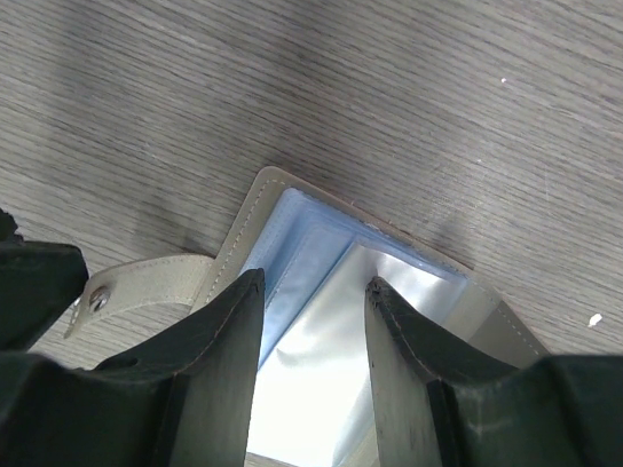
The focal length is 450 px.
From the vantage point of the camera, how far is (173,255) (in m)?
0.16

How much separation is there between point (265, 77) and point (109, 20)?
5.1cm

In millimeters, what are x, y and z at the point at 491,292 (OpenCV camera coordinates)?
(66, 21, 161)

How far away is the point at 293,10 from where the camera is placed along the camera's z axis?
135 mm

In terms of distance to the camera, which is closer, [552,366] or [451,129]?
[552,366]

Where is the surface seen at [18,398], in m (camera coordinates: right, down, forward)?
(-0.022, 0.013, 0.034)

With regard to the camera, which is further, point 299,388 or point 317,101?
point 299,388

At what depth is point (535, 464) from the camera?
0.04 metres

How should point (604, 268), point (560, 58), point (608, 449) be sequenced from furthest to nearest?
1. point (604, 268)
2. point (560, 58)
3. point (608, 449)

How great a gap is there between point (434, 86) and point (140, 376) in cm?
11.9

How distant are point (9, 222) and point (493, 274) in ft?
0.51

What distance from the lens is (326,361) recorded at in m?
0.16

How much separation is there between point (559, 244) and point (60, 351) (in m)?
0.19

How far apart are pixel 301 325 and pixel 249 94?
80 mm

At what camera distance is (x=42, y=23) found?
5.50 inches

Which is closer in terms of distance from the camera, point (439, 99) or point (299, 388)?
point (439, 99)

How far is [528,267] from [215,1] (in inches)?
5.37

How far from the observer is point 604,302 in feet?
0.53

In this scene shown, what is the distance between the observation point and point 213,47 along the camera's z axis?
139 millimetres

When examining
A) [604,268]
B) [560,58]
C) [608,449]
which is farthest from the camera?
[604,268]

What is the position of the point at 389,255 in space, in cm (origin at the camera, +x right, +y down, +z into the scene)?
(2.6, 0.7, 15.0)

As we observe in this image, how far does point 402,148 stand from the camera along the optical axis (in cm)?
14.7

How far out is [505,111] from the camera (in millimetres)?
141
